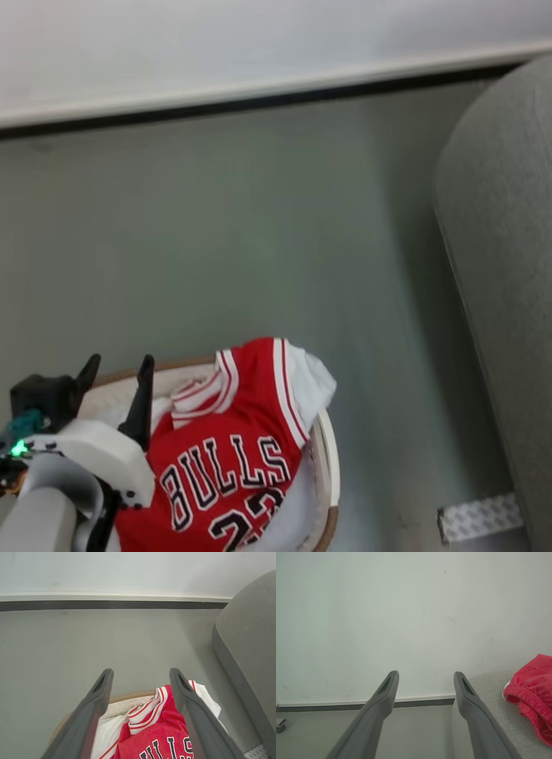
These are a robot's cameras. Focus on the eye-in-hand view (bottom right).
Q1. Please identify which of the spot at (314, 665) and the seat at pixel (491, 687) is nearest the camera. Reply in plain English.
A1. That would be the seat at pixel (491, 687).

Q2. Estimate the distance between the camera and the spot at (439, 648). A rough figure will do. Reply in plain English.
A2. About 58 centimetres.

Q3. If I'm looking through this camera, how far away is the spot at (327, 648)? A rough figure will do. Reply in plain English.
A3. About 65 centimetres from the camera.

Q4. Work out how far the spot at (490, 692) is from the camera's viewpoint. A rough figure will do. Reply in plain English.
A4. Roughly 28 centimetres from the viewpoint.

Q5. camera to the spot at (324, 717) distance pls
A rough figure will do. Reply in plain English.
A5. 78 centimetres or so.

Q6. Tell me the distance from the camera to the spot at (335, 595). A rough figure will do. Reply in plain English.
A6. That's 55 centimetres.

